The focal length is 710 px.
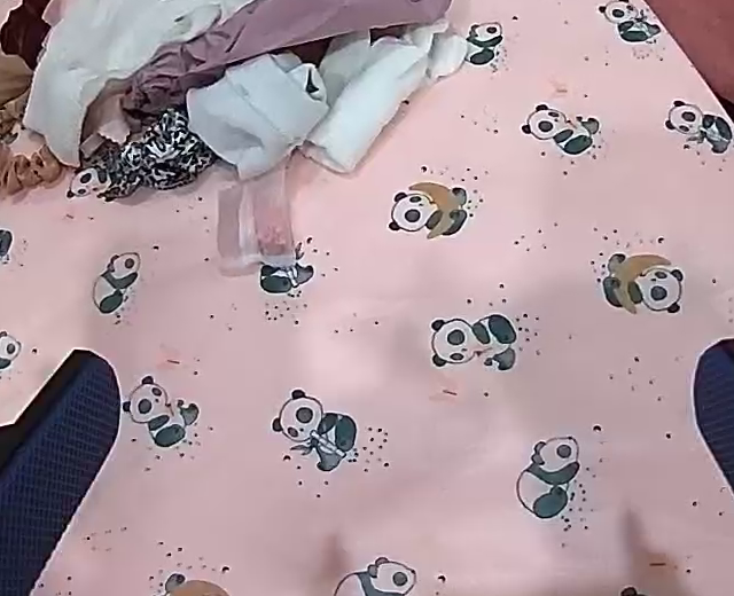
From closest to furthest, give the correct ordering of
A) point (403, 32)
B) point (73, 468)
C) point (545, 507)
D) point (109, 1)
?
point (73, 468), point (545, 507), point (403, 32), point (109, 1)

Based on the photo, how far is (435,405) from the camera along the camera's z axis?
0.279 m

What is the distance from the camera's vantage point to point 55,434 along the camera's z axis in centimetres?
9.7

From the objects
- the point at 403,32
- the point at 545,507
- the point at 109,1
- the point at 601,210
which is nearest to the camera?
the point at 545,507

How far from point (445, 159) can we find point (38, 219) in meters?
0.220

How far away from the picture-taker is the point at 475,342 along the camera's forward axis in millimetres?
288

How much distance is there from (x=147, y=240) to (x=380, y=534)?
179 millimetres

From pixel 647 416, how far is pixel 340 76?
21.2cm

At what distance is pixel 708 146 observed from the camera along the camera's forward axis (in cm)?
30.2

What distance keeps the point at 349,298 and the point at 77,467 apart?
0.680ft

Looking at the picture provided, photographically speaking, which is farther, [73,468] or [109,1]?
[109,1]

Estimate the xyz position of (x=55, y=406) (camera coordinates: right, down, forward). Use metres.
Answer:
(-0.046, 0.018, 0.098)

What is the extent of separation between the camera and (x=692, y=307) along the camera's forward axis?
0.897 ft

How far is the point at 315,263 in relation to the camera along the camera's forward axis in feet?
1.035

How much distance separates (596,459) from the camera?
258 mm

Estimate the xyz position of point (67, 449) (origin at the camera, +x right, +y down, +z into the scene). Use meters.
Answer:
(-0.046, 0.025, 0.100)

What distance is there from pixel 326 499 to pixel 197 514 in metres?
0.054

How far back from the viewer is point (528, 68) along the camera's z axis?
342 millimetres

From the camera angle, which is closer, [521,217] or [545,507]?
[545,507]

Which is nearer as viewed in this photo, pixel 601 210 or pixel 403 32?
pixel 601 210

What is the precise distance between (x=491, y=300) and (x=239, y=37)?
15.8 cm

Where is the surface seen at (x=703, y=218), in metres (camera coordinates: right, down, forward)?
(0.149, -0.031, 0.288)

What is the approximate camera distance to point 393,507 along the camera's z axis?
0.265 meters
